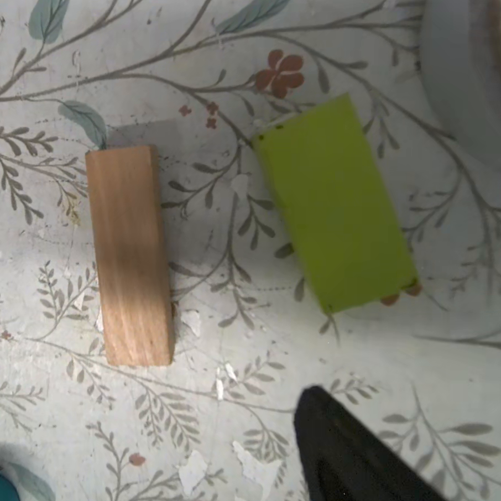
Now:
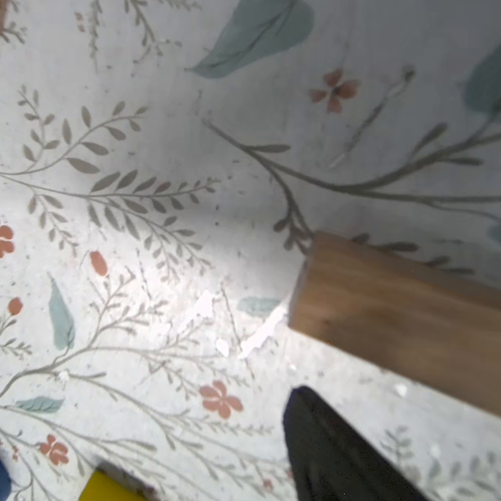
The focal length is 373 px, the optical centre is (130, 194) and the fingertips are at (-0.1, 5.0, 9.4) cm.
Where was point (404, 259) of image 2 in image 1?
[23, 139]
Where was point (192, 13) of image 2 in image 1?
out of view
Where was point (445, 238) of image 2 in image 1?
[40, 119]
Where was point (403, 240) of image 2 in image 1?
[20, 126]
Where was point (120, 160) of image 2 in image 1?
out of view
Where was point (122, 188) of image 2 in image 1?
out of view
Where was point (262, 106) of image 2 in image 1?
out of view
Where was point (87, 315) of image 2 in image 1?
out of view
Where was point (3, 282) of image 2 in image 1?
out of view
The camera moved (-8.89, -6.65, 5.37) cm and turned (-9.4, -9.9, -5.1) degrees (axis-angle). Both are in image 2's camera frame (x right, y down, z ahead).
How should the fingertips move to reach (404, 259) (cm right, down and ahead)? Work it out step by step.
In image 1: (23, 139)
Lens distortion: small
With the camera's turn undone = (23, 139) rotated by (9.4, 9.9, 5.1) degrees = (95, 71)
Parallax in x = 95 − 404 = -309 px
Pixels from centre = 95 − 130 = -35 px
Depth = (focal length × move right − pixels from centre × move ahead) / parallax = (373 × (-8.89) − (-35) × 5.37) / (-309) = (-3315.97 − (-187.95)) / (-309) = -3128.02 / (-309) = 10.1 cm
Right of the camera = (x − centre x) × depth / focal length = (404 − 130) × 10.1 / 373 = 7.4 cm
Down from the camera = (y − centre y) × depth / focal length = (259 − 194) × 10.1 / 373 = 1.8 cm
From the fingertips = (right, down, depth) − fingertips = (7.4, 1.8, 10.1) − (-0.1, 5.0, 9.4) = (7.5, -3.2, 0.7) cm
Between the fingers? no
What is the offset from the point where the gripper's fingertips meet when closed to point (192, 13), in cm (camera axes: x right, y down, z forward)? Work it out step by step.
In image 1: out of view, so can't triangulate
Depth ≈ 11.0 cm
Right of the camera ≈ 1.8 cm
Down from the camera ≈ -5.0 cm
From the fingertips = (right, down, depth) − fingertips = (1.8, -5.0, 11.0) − (-0.1, 5.0, 9.4) = (1.9, -10.0, 1.6) cm
Between the fingers? no
